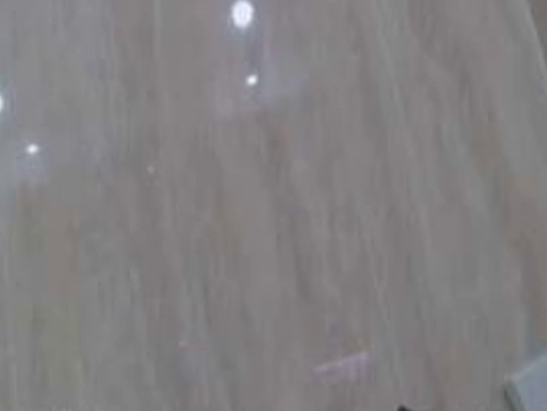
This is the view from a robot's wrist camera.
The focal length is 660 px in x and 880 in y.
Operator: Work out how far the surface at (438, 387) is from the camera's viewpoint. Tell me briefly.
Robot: About 64.8 cm from the camera.
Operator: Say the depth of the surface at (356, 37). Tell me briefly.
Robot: It's about 75.9 cm away.
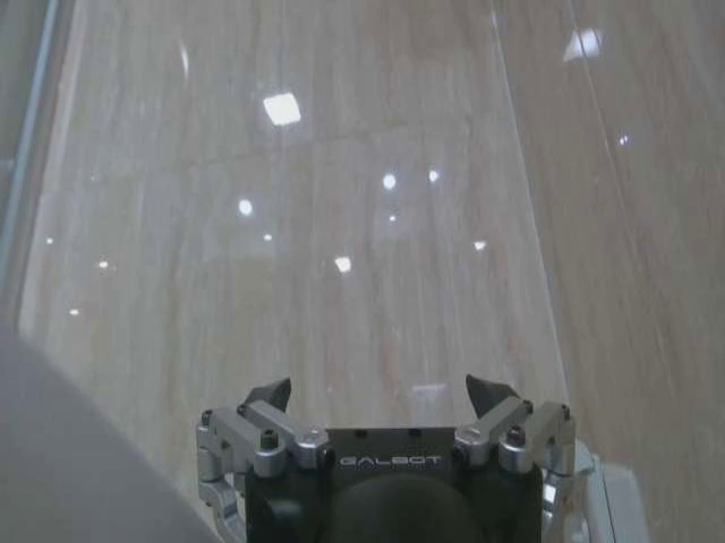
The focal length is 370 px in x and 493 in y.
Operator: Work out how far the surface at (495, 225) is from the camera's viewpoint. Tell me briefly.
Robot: About 67.2 cm from the camera.
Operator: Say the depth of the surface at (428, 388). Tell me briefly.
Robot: It's about 60.8 cm away.
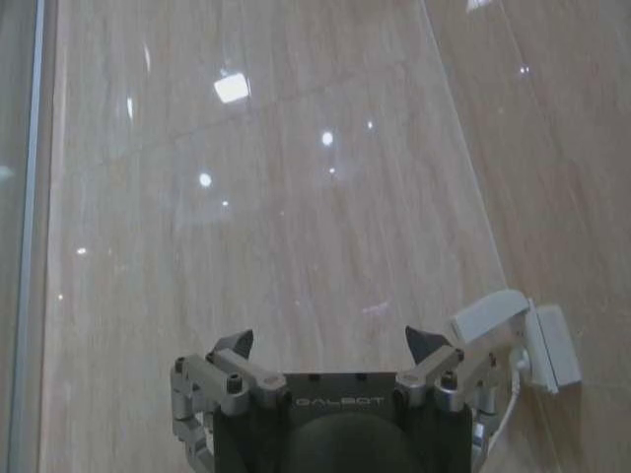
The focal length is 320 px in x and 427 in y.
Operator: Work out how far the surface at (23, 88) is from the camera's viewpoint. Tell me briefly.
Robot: About 85.3 cm from the camera.
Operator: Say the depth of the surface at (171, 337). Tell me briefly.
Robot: It's about 70.5 cm away.
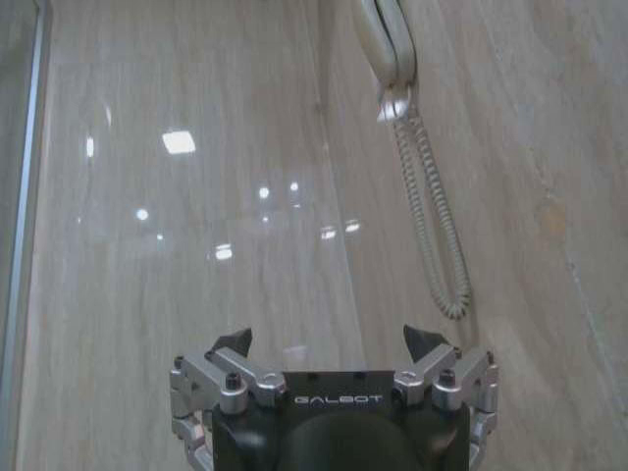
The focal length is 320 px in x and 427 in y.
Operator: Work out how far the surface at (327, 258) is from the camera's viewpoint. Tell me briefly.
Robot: About 112.4 cm from the camera.
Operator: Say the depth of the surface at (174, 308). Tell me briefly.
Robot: It's about 102.6 cm away.
